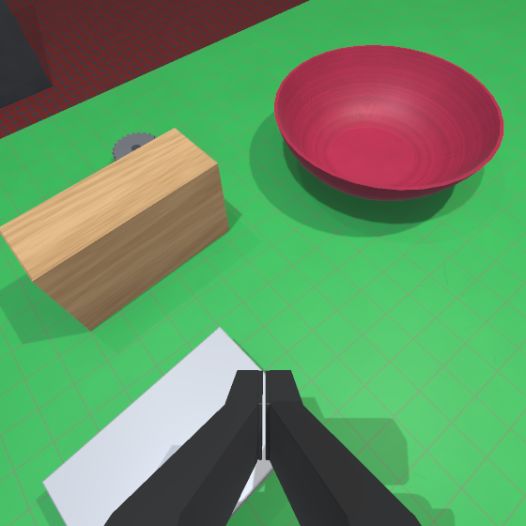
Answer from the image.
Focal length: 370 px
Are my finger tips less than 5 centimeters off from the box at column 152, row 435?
no
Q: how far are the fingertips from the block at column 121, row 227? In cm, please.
approx 15.1 centimeters
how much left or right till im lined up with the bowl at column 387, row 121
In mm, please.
Roughly 130 millimeters right.
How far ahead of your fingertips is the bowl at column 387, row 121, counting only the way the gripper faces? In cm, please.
Something like 27.6 centimeters.
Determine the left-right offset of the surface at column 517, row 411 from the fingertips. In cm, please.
Looks like 16.9 centimeters right.
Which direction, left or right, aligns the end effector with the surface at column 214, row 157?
Left, I think.
